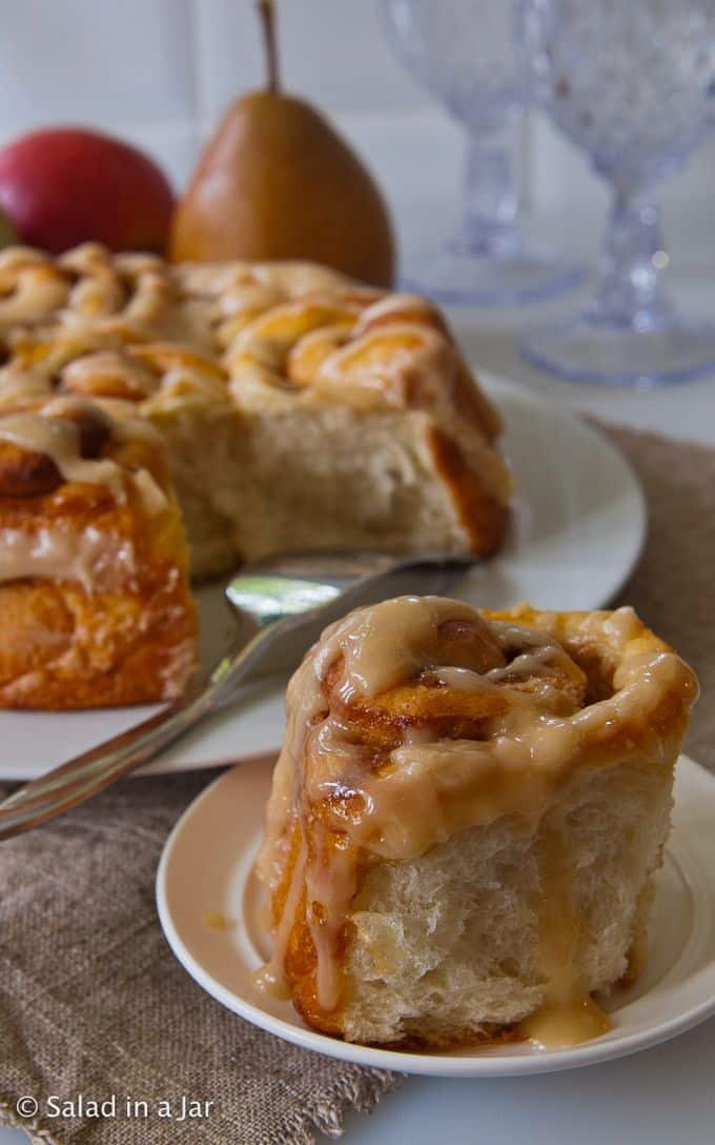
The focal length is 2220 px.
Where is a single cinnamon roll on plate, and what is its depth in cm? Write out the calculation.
Location: (470, 821)
Opposite edges: (350, 1038), (580, 615)
Size in pixels = √((580 − 350)² + (1038 − 615)²) = 481 px
True size ≈ 8.9 cm
Depth = focal length × true size ÷ size in pixels = 2220 × 8.9 ÷ 481 = 41.1 cm
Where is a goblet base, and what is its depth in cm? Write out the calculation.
Location: (490, 277)
Opposite edges: (401, 275), (581, 277)
Size in pixels = √((581 − 401)² + (277 − 275)²) = 180 px
True size ≈ 6.8 cm
Depth = focal length × true size ÷ size in pixels = 2220 × 6.8 ÷ 180 = 83.9 cm
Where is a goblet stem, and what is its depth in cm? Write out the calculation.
Location: (632, 267)
Opposite edges: (632, 328), (633, 192)
Size in pixels = √((633 − 632)² + (328 − 192)²) = 136 px
True size ≈ 4.7 cm
Depth = focal length × true size ÷ size in pixels = 2220 × 4.7 ÷ 136 = 76.7 cm
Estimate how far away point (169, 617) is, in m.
0.530
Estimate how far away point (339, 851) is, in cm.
40.7
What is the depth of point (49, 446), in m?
0.530
